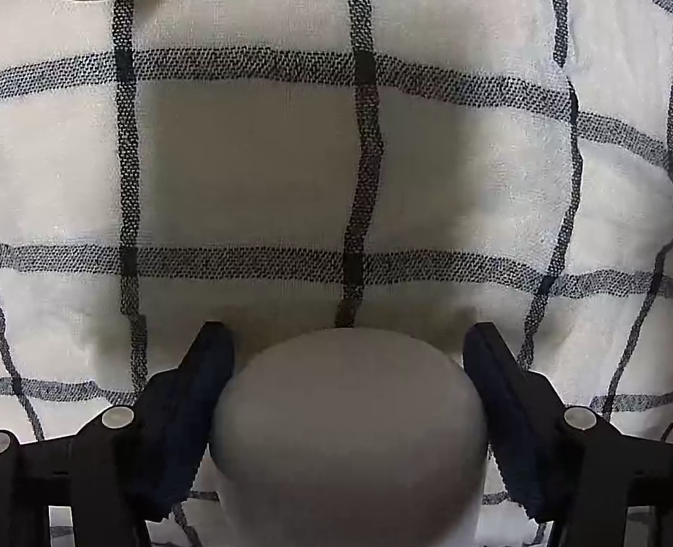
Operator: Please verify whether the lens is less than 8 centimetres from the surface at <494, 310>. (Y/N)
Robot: N.
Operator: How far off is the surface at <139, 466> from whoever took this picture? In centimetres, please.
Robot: About 7.2 centimetres.
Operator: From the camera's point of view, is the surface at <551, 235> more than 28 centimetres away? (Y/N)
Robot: N.
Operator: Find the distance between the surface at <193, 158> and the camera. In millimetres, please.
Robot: Close to 107 millimetres.
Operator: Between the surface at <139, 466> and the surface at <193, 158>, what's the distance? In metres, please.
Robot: It comes to 0.074 metres.
